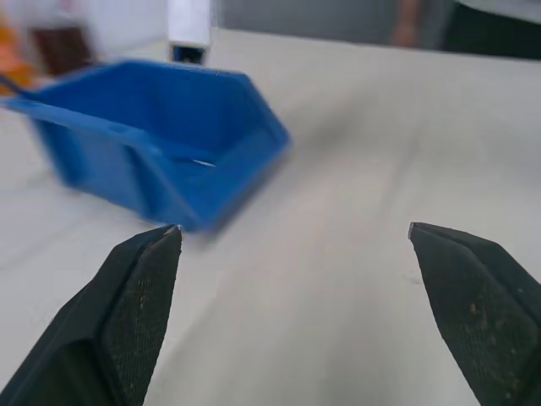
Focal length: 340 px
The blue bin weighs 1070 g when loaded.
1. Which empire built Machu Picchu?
The Inca Empire
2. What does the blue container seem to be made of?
It seems to be made of plastic.
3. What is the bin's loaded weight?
1070 g
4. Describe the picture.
Two dark gripper jaws are open over a pale tabletop, with a blurry blue bin on the left and a few indistinct objects in the background.
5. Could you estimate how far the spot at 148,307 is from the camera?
~2.9 in.
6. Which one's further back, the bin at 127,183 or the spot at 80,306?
The bin at 127,183.
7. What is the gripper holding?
The gripper isn't holding anything; its jaws are open and empty.
